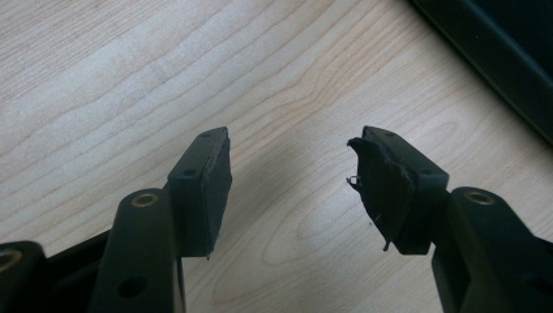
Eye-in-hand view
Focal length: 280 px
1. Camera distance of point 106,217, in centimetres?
13.2 cm
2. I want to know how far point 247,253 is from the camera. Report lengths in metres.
0.138 m
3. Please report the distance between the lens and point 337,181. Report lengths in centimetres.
14.3 cm
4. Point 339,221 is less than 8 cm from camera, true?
no
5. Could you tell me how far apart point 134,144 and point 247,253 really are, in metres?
0.075 m
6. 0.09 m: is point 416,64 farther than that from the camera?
yes
